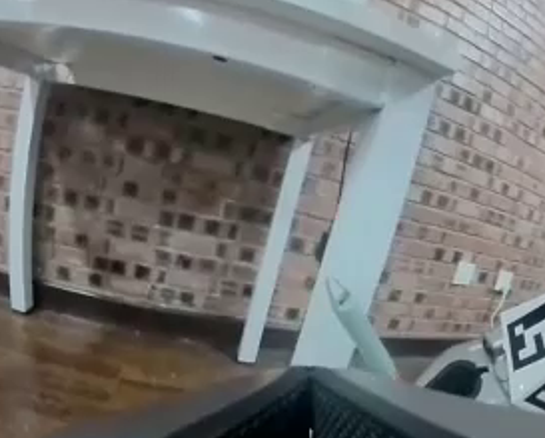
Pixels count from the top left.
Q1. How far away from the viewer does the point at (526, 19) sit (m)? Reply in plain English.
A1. Roughly 0.886 metres.

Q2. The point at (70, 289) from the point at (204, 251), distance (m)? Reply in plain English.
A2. approx 0.440 metres

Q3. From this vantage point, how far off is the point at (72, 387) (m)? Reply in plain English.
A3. About 0.605 metres.

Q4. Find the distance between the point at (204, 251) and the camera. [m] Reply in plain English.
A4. I'd estimate 0.898 metres.

